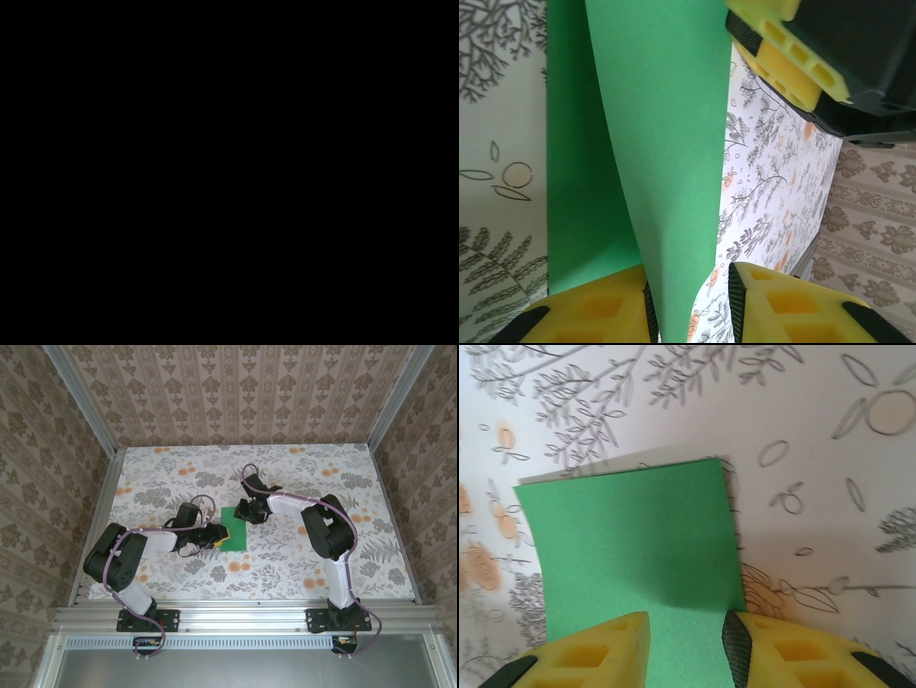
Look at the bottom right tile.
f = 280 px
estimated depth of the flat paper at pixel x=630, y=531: 9.7 centimeters
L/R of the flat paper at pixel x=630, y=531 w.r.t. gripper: left
